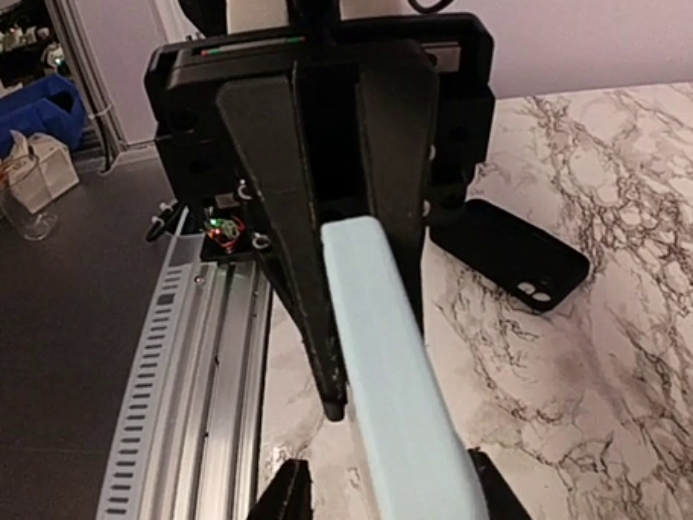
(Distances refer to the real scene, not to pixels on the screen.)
- straight-line distance the spot at <588, 330> to the spot at <146, 122>: 682 mm
- distance from the spot at <677, 171> to the spot at <253, 435>: 531 mm
- the spot at <9, 456> → the spot at <409, 130> length: 469 mm
- distance camera to the spot at <588, 330>: 395 mm
- the spot at <146, 122> depth (from camera): 758 mm
- distance camera to the spot at <9, 456>: 388 mm
- estimated depth of the spot at <253, 435>: 381 mm
